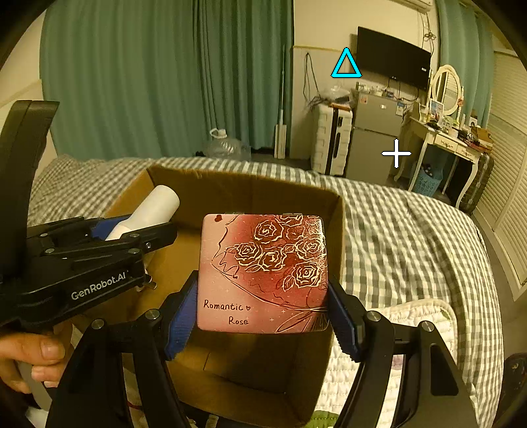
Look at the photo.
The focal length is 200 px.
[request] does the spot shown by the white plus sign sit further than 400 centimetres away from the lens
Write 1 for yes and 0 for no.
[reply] 0
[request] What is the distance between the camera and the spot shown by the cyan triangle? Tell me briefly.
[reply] Looks like 123.6 centimetres.
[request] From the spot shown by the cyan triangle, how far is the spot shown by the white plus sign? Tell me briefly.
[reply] Roughly 96.0 centimetres.
